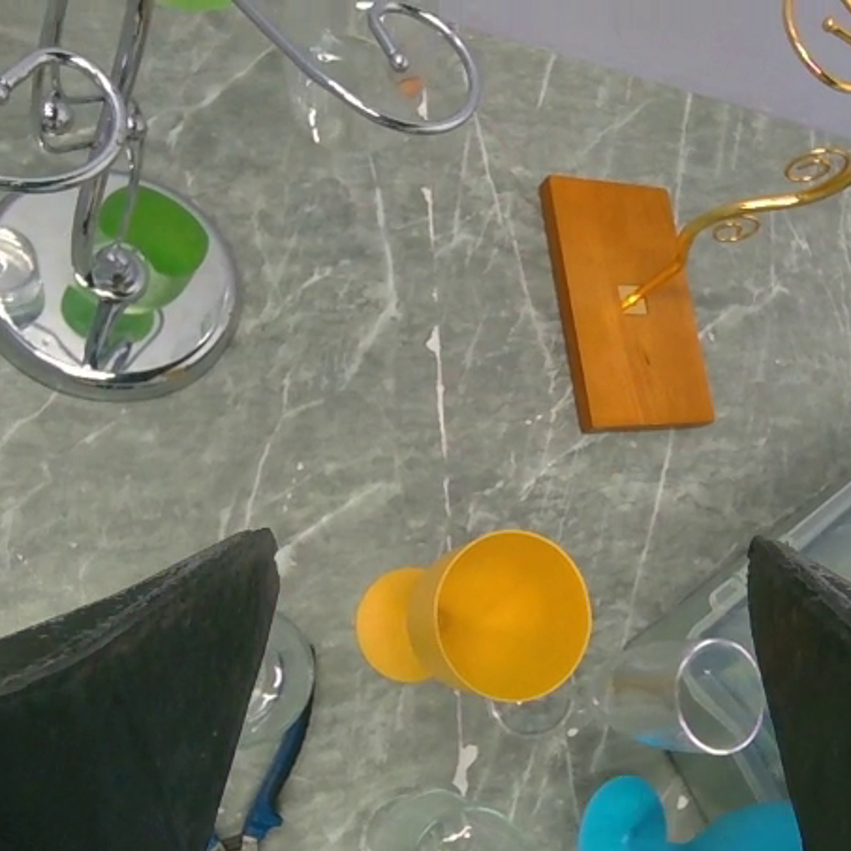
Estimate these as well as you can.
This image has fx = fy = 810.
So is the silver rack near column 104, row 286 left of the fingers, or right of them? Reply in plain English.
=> Measured against the claw, the silver rack near column 104, row 286 lies left.
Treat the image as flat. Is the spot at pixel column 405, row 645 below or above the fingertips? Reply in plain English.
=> The spot at pixel column 405, row 645 appears below the fingertips in the image.
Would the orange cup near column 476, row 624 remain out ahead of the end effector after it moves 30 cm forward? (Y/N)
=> N
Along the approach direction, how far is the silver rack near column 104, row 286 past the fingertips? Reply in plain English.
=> The approach depth from the fingertips to the silver rack near column 104, row 286 is about 0.299 m.
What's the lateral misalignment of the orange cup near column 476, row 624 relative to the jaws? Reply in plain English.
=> To be in line with the orange cup near column 476, row 624, the fingertips should slide 0.034 m to the left.
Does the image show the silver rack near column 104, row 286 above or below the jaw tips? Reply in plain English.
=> The silver rack near column 104, row 286 appears above the jaw tips in the image.
